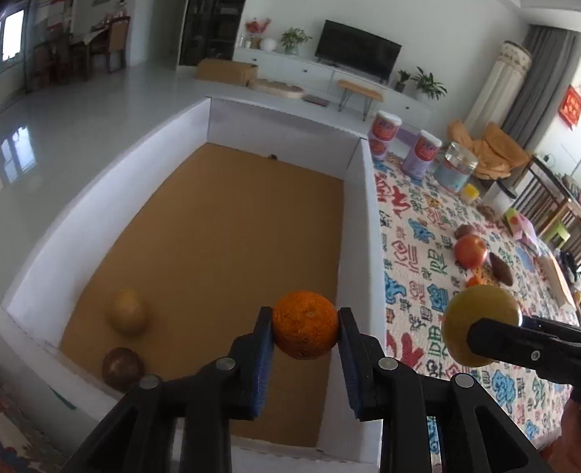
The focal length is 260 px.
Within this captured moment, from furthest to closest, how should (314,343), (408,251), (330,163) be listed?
(330,163)
(408,251)
(314,343)

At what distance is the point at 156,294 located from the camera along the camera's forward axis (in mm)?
249

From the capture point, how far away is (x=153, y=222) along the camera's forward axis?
313 mm

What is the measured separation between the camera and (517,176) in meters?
1.76

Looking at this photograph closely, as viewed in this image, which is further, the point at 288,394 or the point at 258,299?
the point at 258,299

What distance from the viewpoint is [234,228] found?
34.0 centimetres

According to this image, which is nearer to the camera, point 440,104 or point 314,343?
point 314,343

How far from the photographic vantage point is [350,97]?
8.006 ft

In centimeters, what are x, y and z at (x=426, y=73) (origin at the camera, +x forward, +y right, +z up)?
(213.7, 146.4, 182.9)

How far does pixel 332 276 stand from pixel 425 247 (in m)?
0.21

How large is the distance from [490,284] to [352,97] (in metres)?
2.60

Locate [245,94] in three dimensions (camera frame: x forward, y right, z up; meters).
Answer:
(2.233, -0.457, 1.397)

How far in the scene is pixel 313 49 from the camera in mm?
2309

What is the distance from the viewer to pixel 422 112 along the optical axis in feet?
7.71

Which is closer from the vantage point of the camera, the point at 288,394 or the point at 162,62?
the point at 288,394

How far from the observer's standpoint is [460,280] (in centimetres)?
37.9

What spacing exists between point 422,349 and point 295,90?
105.83 inches

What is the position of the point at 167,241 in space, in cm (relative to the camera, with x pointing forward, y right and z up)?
(30.0, -15.6, -0.4)

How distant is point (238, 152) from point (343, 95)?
2.46m

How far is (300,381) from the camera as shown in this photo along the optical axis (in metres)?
0.23

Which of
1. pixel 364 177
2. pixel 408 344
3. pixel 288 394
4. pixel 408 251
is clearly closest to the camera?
pixel 288 394

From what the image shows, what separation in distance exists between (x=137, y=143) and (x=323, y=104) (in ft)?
8.36

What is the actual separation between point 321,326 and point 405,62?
307.4 cm
